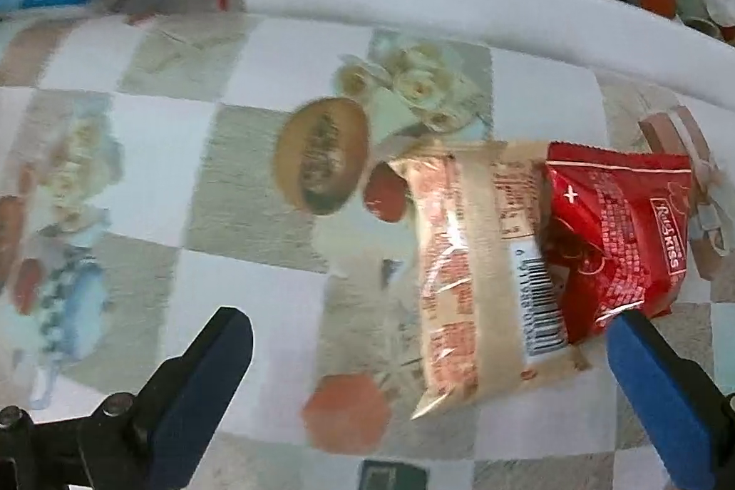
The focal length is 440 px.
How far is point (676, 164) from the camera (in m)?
0.155
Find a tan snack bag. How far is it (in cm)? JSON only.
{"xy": [493, 334], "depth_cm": 12.7}
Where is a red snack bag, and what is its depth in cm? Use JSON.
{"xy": [620, 209], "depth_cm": 13.4}
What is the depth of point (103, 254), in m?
0.145
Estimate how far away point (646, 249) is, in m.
0.131
